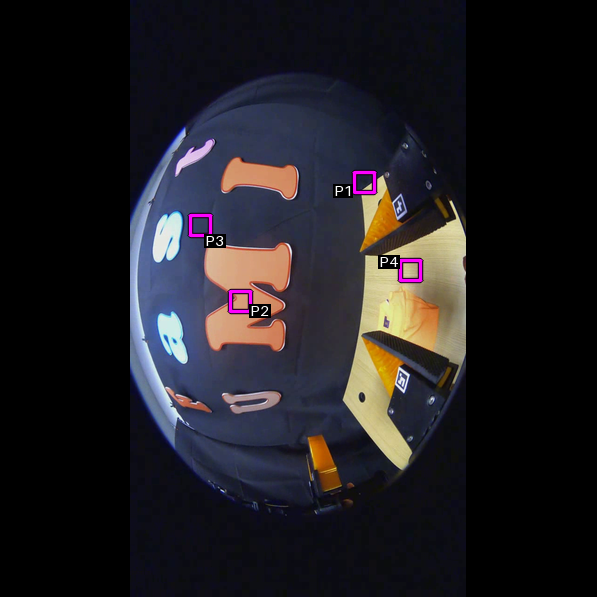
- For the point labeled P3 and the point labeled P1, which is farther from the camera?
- the point labeled P1
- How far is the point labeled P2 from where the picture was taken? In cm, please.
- around 42.2 cm
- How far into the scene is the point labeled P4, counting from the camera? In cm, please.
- around 32.9 cm
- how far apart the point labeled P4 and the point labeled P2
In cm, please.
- around 59.2 cm
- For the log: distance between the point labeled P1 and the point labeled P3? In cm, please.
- around 79.7 cm
